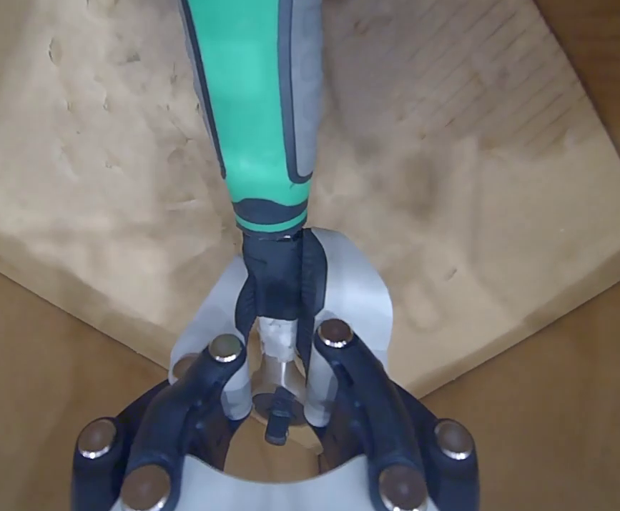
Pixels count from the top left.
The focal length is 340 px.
Question: What's the distance to the spot at (615, 361) from the camera position?
Answer: 5.9 inches

Question: Which is closest to the camera between the spot at (441, 309) and the spot at (171, 422)?
Answer: the spot at (171, 422)

Question: The spot at (200, 430) vs the spot at (478, 216): is the first one farther from the camera? (Y/N)
Answer: N

Question: How far away does the spot at (358, 464) sit from the point where this was shot?
Answer: 2.5 inches

Question: What's the length of the vector from the spot at (441, 309) to the spot at (190, 296)?
Answer: 4.7 inches

Question: Please tell me the depth of the spot at (190, 296) as seen from the camera.
Answer: 6.3 inches

